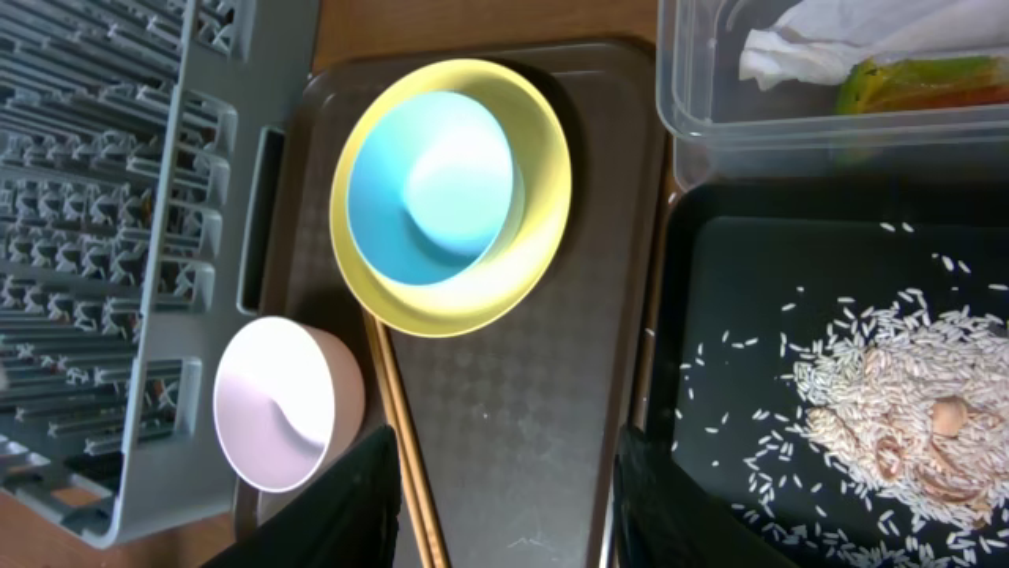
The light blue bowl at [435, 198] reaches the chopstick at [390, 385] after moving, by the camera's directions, 3.4 cm left, 13.2 cm down and 1.0 cm forward.
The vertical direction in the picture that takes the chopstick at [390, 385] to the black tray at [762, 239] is up.
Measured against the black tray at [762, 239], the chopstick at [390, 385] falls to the left in the image.
